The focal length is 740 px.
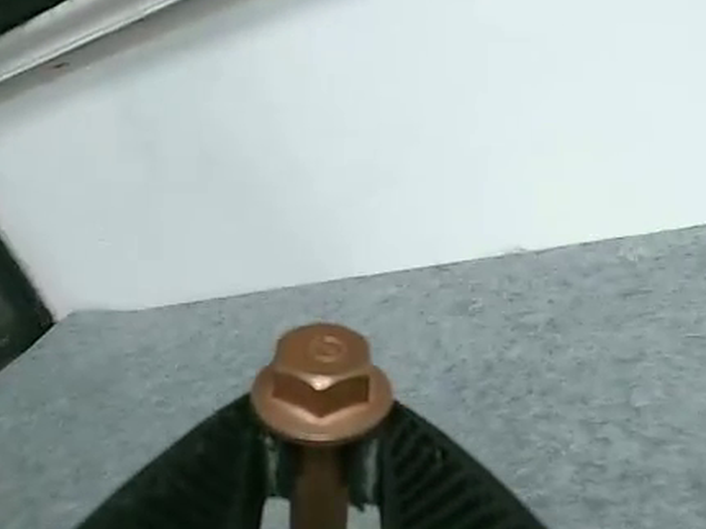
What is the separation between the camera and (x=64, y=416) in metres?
0.584

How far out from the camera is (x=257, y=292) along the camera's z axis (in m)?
0.648

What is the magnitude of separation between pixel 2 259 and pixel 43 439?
275 millimetres

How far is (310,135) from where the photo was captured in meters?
0.539

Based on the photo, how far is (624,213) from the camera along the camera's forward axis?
472 mm

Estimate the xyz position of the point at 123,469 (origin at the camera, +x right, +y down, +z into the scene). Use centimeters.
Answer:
(-14.7, 13.1, 47.7)

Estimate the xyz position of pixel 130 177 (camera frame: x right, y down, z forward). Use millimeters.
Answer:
(-191, -75, 638)

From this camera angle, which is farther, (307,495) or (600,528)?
(600,528)

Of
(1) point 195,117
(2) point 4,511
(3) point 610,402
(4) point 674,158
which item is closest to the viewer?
(3) point 610,402

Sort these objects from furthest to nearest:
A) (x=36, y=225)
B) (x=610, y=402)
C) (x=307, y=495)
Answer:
(x=36, y=225)
(x=610, y=402)
(x=307, y=495)

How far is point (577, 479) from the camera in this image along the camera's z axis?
0.316 m

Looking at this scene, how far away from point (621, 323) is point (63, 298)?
1.917 ft

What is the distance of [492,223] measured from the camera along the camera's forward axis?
0.517 meters

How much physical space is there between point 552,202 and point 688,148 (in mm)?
89

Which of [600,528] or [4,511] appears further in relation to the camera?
[4,511]

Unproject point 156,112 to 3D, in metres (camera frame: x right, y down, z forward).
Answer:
(-0.155, -0.120, 0.586)

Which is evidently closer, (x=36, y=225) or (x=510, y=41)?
(x=510, y=41)

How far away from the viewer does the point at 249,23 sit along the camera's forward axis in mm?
510

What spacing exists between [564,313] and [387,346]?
0.115 m

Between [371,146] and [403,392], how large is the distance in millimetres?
186

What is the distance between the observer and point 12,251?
767 millimetres

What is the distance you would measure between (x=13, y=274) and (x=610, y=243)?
23.46 inches

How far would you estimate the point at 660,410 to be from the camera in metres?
0.332
